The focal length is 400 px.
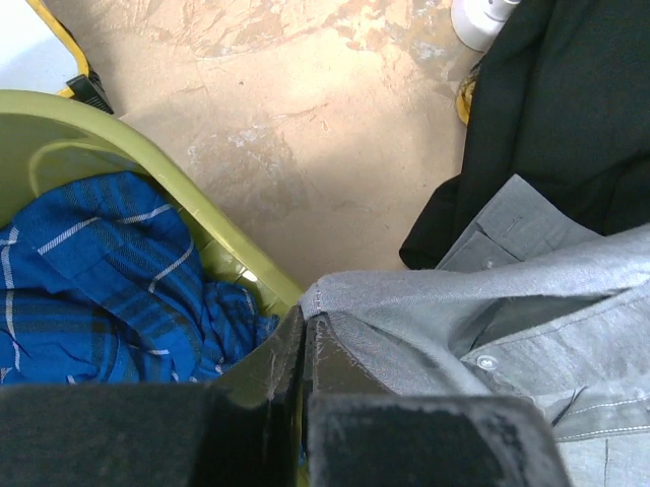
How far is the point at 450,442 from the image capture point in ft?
0.10

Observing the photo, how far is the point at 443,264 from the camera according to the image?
0.31 m

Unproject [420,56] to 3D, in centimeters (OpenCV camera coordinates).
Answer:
(7.4, -15.5, 31.9)

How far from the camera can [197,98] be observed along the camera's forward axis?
304 mm

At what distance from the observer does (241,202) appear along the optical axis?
312 millimetres

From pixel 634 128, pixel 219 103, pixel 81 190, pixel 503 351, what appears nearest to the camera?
pixel 503 351

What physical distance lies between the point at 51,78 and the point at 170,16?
9.8cm

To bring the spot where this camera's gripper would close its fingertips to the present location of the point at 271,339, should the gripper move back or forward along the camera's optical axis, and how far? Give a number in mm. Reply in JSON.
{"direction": "back", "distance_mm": 43}

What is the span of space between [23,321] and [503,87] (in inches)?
12.97

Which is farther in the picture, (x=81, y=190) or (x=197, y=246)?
(x=197, y=246)

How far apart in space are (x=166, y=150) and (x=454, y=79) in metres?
0.24

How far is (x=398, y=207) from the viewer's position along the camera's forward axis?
325mm

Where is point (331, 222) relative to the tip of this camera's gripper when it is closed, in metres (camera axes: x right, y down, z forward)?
(0.009, -0.044, 0.172)

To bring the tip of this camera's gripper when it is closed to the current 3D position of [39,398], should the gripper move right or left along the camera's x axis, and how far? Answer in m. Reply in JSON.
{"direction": "left", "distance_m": 0.016}

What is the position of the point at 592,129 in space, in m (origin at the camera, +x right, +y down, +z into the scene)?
(0.174, -0.078, 0.259)

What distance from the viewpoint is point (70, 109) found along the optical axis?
0.456 feet

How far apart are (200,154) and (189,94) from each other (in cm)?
4.7

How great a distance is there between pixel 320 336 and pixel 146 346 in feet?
0.60

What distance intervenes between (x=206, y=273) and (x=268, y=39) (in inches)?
7.39

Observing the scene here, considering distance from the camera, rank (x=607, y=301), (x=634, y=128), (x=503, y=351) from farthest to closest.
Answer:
1. (x=634, y=128)
2. (x=503, y=351)
3. (x=607, y=301)

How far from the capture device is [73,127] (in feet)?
0.47

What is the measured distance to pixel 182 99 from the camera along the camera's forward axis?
303mm

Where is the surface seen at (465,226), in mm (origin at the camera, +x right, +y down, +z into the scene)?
(105, -16, 306)

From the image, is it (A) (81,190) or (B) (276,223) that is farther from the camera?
(B) (276,223)

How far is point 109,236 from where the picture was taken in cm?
22.6

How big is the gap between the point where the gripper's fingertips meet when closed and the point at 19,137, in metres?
0.14

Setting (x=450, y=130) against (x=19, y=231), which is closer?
(x=19, y=231)
